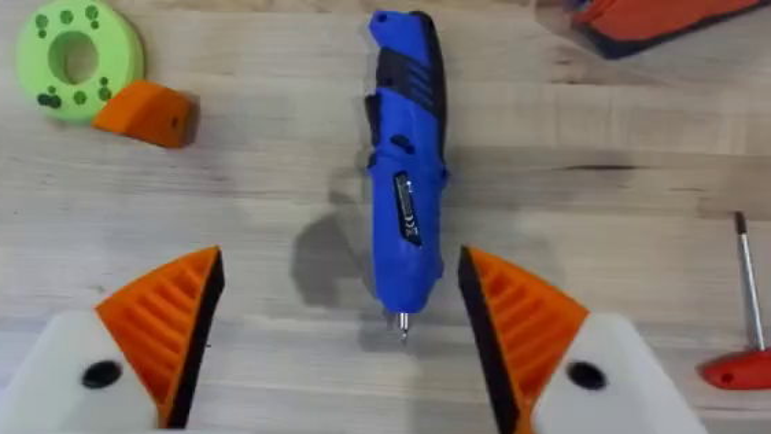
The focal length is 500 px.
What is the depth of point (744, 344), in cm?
36.5
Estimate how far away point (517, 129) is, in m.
0.362
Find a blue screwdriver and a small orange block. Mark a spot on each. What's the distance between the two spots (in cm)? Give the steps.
Blue screwdriver: pixel (406, 105), depth ~ 32.9 cm
Small orange block: pixel (147, 111), depth ~ 31.2 cm
Difference across the image ~ 16.4 cm
Depth difference = 32.9 - 31.2 = 1.7 cm
Total distance = sqrt(difference across the image**2 + depth difference**2) = sqrt(16.4**2 + 1.7**2) = 16.5 cm
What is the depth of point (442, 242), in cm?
37.2
